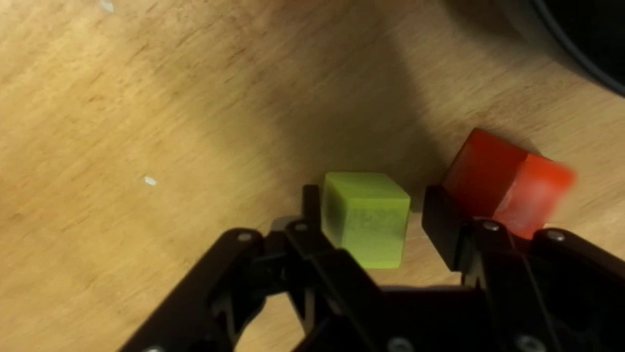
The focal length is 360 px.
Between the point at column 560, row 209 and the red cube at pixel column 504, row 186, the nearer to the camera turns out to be the red cube at pixel column 504, row 186.
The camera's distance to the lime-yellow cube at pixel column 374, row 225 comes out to 5.7in.
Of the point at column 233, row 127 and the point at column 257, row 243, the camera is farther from the point at column 233, row 127.
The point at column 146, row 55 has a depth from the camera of 5.7in.
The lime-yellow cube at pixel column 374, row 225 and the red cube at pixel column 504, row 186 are 2.1in apart.
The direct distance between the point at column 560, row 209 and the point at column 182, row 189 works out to 7.4in.
